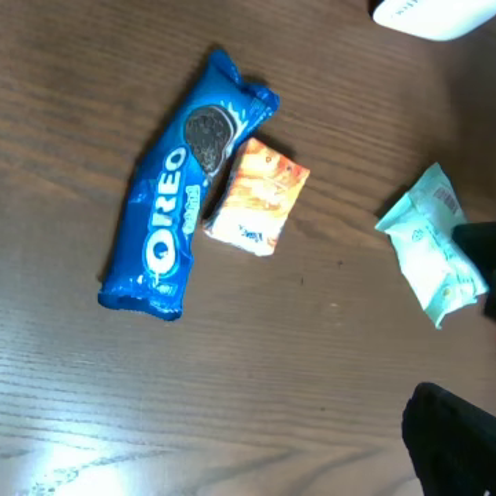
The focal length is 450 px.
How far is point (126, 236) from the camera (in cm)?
30.9
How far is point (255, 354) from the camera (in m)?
0.36
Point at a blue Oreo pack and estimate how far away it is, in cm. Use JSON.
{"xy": [230, 105], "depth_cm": 30.6}
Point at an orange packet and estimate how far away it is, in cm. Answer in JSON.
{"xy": [266, 181], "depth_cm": 31.6}
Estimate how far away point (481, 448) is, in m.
0.07
